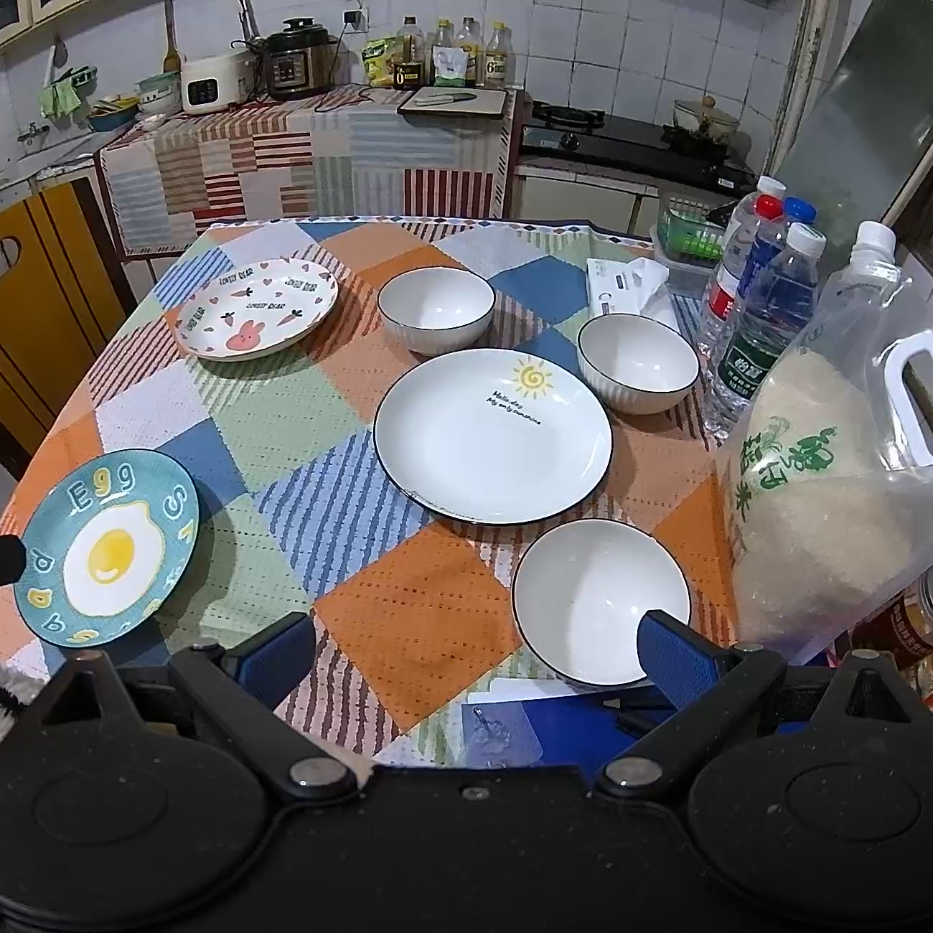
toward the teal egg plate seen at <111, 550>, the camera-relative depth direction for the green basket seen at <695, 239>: closer
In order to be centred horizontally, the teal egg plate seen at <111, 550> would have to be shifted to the right.
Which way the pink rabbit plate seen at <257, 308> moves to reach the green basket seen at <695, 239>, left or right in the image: right.
